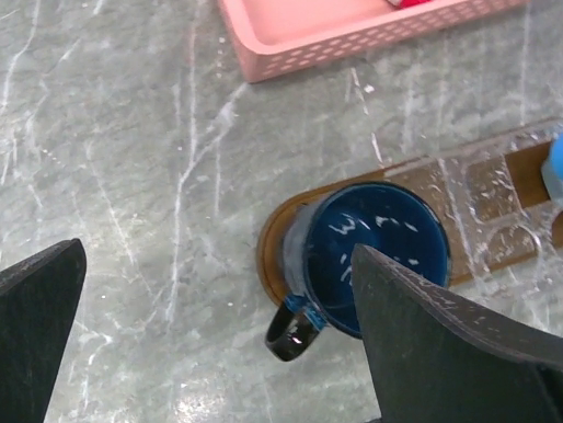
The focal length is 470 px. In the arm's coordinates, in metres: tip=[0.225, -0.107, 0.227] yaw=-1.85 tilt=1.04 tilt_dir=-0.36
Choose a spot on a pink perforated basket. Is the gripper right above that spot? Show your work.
Pink perforated basket: at (306, 16)
Where the gripper would land: (187, 262)
Offset right in the picture ~ 0.092 m
Offset up in the picture ~ 0.202 m
Picture right, in the arm's axes = (cos(yaw), sin(yaw)) = (cos(-1.85), sin(-1.85)) = (-0.276, -0.961)
Picture up, in the arm's axes = (-sin(yaw), cos(yaw)) = (0.961, -0.276)
Move = offset right * picture right + offset up * picture up = 0.092 * (-0.276, -0.961) + 0.202 * (0.961, -0.276) = (0.169, -0.144) m
Target = tip + move = (0.225, -0.107) + (0.169, -0.144) = (0.394, -0.251) m
Length of the move = sqrt(0.169**2 + (-0.144)**2) = 0.222 m
Lined up (within 0.02 m)? 0.222 >= 0.02, so no
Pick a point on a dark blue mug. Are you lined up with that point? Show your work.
Dark blue mug: at (370, 214)
Where the gripper would land: (187, 262)
Offset right in the picture ~ 0.117 m
Offset up in the picture ~ 0.032 m
Picture right, in the arm's axes = (cos(yaw), sin(yaw)) = (cos(-1.85), sin(-1.85)) = (-0.276, -0.961)
Picture up, in the arm's axes = (-sin(yaw), cos(yaw)) = (0.961, -0.276)
Move = offset right * picture right + offset up * picture up = 0.117 * (-0.276, -0.961) + 0.032 * (0.961, -0.276) = (-0.002, -0.121) m
Target = tip + move = (0.225, -0.107) + (-0.002, -0.121) = (0.223, -0.228) m
Length of the move = sqrt((-0.002)**2 + (-0.121)**2) = 0.121 m
Lined up (within 0.02 m)? 0.121 >= 0.02, so no
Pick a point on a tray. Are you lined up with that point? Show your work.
Tray: at (508, 227)
Where the gripper would land: (187, 262)
Offset right in the picture ~ 0.185 m
Offset up in the picture ~ 0.021 m
Picture right, in the arm's axes = (cos(yaw), sin(yaw)) = (cos(-1.85), sin(-1.85)) = (-0.276, -0.961)
Picture up, in the arm's axes = (-sin(yaw), cos(yaw)) = (0.961, -0.276)
Move = offset right * picture right + offset up * picture up = 0.185 * (-0.276, -0.961) + 0.021 * (0.961, -0.276) = (-0.031, -0.184) m
Target = tip + move = (0.225, -0.107) + (-0.031, -0.184) = (0.194, -0.291) m
Length of the move = sqrt((-0.031)**2 + (-0.184)**2) = 0.187 m
Lined up (within 0.02 m)? 0.187 >= 0.02, so no
